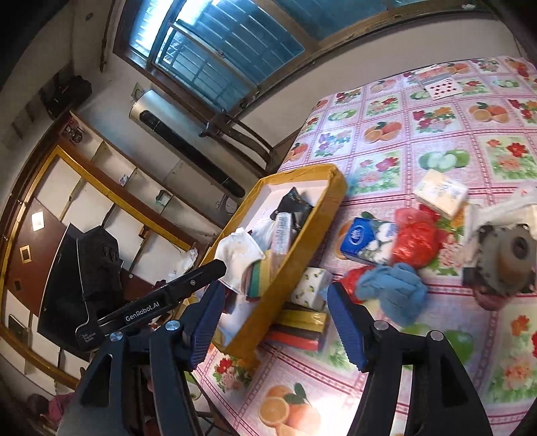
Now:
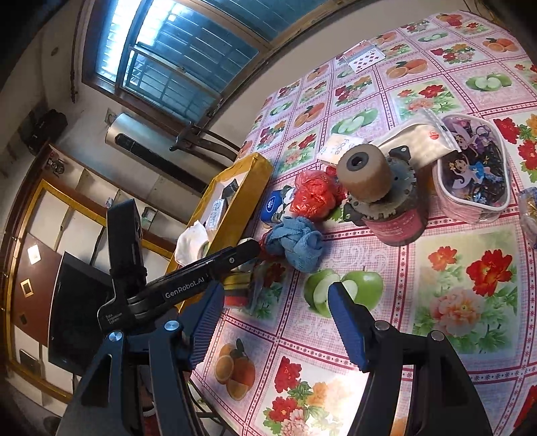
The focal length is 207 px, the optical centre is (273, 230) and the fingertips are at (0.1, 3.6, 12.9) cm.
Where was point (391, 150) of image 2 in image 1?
[517, 224]
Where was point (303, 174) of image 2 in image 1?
[402, 211]
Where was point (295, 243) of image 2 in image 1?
[407, 299]
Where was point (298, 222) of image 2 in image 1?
[411, 274]
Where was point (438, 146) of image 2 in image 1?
out of view
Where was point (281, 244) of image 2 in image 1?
[383, 294]
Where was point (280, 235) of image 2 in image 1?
[391, 286]
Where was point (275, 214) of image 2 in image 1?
[365, 250]
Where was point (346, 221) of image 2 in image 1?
[446, 275]
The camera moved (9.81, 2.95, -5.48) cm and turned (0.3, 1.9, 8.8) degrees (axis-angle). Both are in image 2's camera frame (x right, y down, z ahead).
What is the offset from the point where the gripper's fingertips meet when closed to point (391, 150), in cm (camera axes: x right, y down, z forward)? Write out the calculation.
Same point in image 1: (517, 224)
Lens distortion: too large to triangulate
Depth ≈ 13.5 cm
Right of the camera ≈ 9.2 cm
Down from the camera ≈ -6.4 cm
Offset = (right, down, depth) - fingertips = (9.2, -6.4, 13.5) - (0.1, 3.6, 12.9) = (9.1, -10.0, 0.6) cm
Between the fingers? no
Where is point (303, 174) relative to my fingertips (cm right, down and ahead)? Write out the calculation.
Same point in image 1: (402, 211)
Lens distortion: too large to triangulate
Depth ≈ 25.0 cm
Right of the camera ≈ 3.7 cm
Down from the camera ≈ -7.0 cm
Offset = (right, down, depth) - fingertips = (3.7, -7.0, 25.0) - (0.1, 3.6, 12.9) = (3.6, -10.6, 12.1) cm
Between the fingers? no
